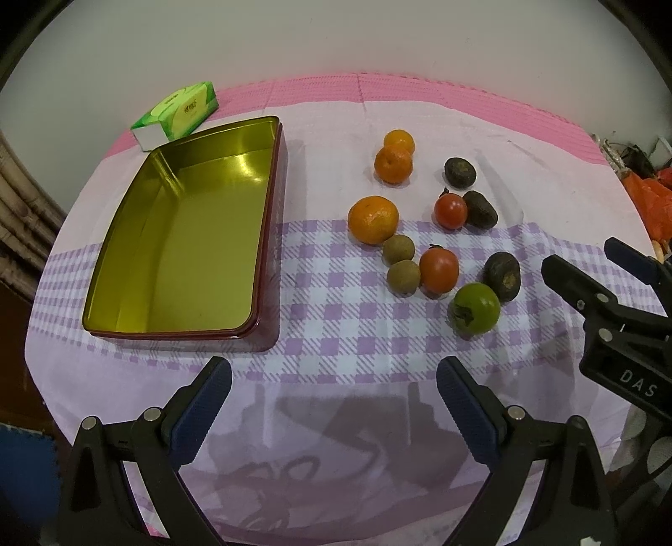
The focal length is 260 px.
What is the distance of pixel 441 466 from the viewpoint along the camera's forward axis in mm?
136

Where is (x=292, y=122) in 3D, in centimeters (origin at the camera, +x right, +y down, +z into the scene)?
(-5.8, -22.3, 30.2)

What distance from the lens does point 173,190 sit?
257 mm

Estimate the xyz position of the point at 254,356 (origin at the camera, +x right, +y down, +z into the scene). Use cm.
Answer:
(-5.7, 5.1, 17.5)

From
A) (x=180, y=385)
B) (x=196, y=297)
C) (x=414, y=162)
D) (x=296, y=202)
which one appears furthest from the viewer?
(x=414, y=162)

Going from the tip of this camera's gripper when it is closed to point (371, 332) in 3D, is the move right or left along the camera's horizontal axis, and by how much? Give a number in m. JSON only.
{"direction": "right", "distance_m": 0.027}

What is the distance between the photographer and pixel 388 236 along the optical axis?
195 mm

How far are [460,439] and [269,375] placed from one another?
14.3 centimetres

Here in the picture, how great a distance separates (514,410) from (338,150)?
0.288 meters

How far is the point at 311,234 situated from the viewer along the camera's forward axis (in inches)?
8.58

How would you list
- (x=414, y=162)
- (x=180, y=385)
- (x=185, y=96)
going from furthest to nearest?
(x=185, y=96) > (x=414, y=162) > (x=180, y=385)

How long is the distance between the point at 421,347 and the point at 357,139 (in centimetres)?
24.6

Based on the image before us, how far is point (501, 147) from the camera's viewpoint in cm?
27.0

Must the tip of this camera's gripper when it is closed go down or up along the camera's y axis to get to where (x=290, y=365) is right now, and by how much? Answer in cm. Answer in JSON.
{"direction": "down", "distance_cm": 2.0}

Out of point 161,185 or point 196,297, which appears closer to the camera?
point 196,297

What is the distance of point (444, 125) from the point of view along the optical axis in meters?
0.292

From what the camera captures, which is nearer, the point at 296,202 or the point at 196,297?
the point at 196,297

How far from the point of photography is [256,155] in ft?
0.885

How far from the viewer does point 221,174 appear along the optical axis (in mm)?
260

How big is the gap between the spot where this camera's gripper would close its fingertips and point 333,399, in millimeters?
51

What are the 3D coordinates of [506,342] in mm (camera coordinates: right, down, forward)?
(138, 46, 171)

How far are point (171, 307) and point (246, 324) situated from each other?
10.9 cm

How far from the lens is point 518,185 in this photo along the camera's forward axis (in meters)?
0.239

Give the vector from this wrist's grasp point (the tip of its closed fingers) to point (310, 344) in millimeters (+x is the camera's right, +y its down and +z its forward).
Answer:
(-16, 6, 47)

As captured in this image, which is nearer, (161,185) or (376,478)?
(376,478)

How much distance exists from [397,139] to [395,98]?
0.177 metres

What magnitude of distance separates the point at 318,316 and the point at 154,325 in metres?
0.147
